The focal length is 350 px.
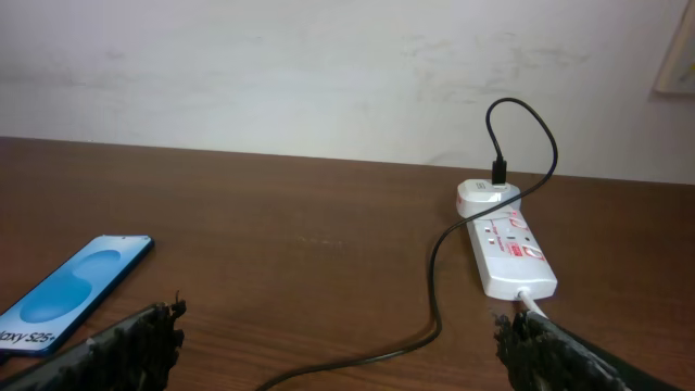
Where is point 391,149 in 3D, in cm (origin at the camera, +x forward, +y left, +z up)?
(62.8, -8.4, 8.0)

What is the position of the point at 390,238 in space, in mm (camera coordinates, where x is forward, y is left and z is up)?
(436, -57, -54)

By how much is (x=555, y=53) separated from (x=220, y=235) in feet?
1.747

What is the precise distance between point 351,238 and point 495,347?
19.9cm

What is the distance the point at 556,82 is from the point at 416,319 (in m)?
0.432

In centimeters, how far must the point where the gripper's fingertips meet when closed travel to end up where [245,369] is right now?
22.5

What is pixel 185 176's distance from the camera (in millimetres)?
595

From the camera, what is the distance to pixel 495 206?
410mm

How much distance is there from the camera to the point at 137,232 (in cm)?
44.8

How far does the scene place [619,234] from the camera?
1.438ft

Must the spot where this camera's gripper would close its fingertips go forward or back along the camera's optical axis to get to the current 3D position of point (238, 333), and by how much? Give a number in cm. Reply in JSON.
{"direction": "forward", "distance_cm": 21.3}

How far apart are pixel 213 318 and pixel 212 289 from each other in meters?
0.041

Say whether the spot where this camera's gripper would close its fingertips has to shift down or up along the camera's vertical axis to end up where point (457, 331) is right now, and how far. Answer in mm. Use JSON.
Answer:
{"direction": "down", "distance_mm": 86}

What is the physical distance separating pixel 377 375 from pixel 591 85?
0.517 m

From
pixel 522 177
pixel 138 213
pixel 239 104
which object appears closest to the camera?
pixel 138 213

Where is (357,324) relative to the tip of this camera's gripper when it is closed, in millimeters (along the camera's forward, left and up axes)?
(223, -12, -82)

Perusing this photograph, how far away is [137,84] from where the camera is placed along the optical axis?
65.4 cm

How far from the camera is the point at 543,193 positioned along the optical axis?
53.2 centimetres

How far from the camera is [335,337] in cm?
30.5

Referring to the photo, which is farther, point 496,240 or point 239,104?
point 239,104

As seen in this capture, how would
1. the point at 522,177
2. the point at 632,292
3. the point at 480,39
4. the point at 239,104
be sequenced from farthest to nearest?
the point at 239,104, the point at 522,177, the point at 480,39, the point at 632,292

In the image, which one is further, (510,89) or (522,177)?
(522,177)

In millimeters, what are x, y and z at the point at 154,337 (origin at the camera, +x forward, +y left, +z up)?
(84, 46, -34)

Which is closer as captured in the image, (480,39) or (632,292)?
(632,292)

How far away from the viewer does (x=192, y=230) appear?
1.484 ft

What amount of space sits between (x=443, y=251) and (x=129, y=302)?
33.5 cm

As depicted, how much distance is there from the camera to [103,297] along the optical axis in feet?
1.127
